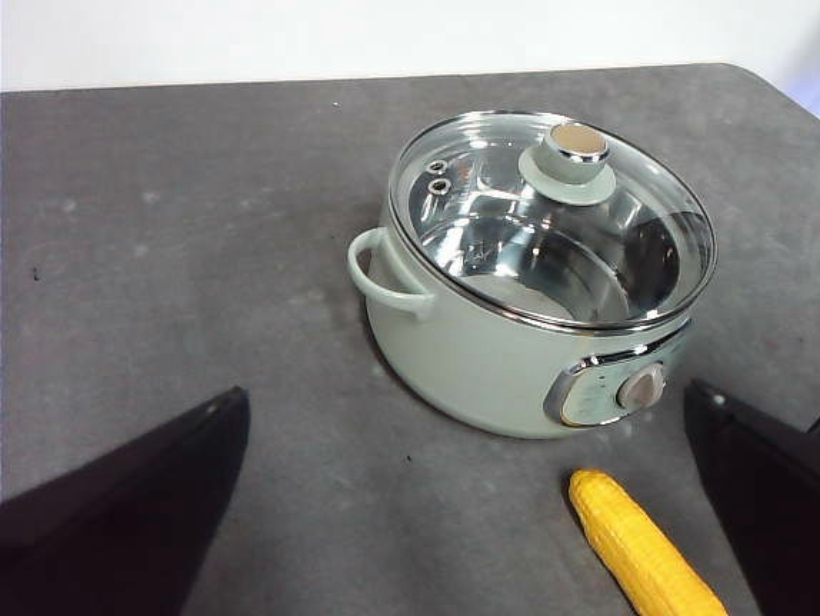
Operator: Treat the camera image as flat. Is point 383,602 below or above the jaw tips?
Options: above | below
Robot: below
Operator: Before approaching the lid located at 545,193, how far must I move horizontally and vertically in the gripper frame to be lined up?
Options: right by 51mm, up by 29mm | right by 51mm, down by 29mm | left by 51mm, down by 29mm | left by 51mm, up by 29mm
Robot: right by 51mm, down by 29mm
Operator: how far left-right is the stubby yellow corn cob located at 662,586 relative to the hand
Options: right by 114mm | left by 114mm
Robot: right by 114mm
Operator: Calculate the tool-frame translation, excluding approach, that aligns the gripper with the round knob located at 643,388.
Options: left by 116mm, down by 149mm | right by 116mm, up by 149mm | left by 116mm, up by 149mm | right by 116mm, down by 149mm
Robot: right by 116mm, down by 149mm
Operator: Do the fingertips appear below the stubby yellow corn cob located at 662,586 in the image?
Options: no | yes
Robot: no
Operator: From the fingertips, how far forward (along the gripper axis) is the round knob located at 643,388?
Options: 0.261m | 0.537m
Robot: 0.261m
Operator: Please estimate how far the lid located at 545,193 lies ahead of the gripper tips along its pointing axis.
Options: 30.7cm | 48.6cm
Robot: 30.7cm
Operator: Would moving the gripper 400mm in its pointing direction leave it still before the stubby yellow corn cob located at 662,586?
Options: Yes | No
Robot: No
